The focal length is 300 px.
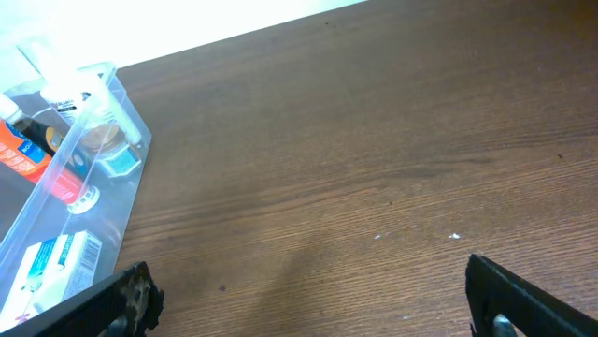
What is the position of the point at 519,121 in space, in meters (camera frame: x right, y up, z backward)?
(0.215, 0.044, -0.289)

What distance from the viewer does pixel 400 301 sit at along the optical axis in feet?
0.668

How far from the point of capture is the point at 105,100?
305 millimetres

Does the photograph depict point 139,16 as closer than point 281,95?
No

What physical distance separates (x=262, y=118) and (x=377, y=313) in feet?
0.829

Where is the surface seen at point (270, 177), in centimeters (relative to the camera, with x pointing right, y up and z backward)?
(-2.6, -1.0, -30.4)

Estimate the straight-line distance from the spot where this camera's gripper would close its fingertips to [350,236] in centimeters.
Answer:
15.6

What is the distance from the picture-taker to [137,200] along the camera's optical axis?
12.62 inches

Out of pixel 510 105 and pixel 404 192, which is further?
pixel 510 105

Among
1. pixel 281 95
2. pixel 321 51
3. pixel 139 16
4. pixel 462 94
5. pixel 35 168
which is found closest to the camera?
pixel 35 168

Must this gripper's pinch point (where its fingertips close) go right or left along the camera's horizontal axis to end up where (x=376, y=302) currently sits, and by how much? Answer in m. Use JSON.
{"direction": "right", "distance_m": 0.055}

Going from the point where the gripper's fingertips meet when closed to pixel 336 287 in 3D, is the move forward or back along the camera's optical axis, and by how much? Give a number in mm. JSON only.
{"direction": "forward", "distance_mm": 123}

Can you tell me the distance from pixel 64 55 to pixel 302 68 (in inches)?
17.64

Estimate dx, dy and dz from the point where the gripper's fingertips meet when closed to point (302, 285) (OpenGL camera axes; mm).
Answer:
(5, -52, -130)

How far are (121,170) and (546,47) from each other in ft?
1.644

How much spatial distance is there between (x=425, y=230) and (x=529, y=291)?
174 mm

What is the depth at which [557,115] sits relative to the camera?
28.4 cm

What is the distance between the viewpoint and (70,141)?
0.774ft

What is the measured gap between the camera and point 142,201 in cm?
31.8

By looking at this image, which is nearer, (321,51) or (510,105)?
(510,105)

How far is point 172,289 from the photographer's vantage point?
0.796ft

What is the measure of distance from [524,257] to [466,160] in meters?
0.094

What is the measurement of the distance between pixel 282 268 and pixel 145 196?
180 mm

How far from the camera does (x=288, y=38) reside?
1.669 ft

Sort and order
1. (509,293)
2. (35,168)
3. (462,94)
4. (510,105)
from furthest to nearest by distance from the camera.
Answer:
1. (462,94)
2. (510,105)
3. (35,168)
4. (509,293)

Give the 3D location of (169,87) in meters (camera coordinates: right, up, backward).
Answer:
(-0.201, 0.126, -0.478)

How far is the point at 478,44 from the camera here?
1.274ft
